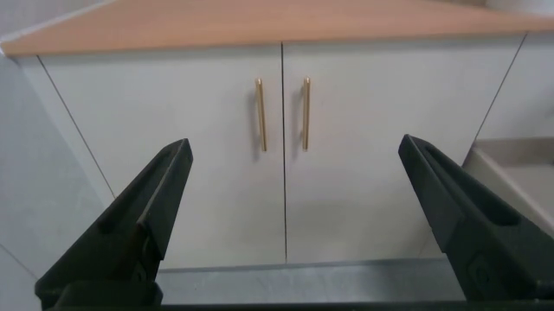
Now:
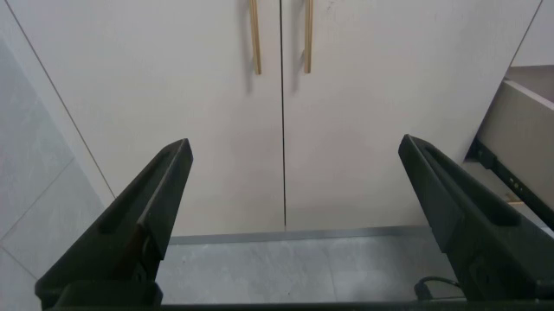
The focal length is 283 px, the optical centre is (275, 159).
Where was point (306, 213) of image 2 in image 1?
[305, 249]
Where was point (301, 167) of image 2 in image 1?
[300, 213]
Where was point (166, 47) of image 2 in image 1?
[187, 129]
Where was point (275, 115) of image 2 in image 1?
[278, 176]
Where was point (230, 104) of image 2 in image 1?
[239, 168]
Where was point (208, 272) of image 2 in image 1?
[216, 298]
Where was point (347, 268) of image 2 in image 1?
[341, 295]
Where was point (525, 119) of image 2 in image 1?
[488, 184]
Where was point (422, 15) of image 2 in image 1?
[401, 104]
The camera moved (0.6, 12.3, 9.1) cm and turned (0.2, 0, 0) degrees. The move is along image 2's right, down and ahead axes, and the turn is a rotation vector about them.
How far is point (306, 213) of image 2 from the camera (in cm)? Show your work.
Same point in image 1: (305, 249)
Lens distortion: small
Corrected for the turn = (305, 249) rotated by (-0.2, 0, 0) degrees = (305, 250)
Disparity in y = 250 - 213 = 37 px
Pixels from centre = 250 - 159 = 91 px
Depth = (focal length · move down - pixels from centre · move ahead) / disparity = (283 · 12.3 - 91 · 9.1) / 37 = (3480.9 - 828.1) / 37 = 2652.8 / 37 = 71.7 cm
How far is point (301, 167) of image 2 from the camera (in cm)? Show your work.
Same point in image 1: (300, 213)
Lens distortion: small
Corrected for the turn = (300, 213) rotated by (-0.2, 0, 0) degrees = (300, 214)
Disparity in y = 214 - 167 = 47 px
Pixels from centre = 214 - 159 = 55 px
Depth = (focal length · move down - pixels from centre · move ahead) / disparity = (283 · 12.3 - 55 · 9.1) / 47 = (3480.9 - 500.5) / 47 = 2980.4 / 47 = 63.4 cm
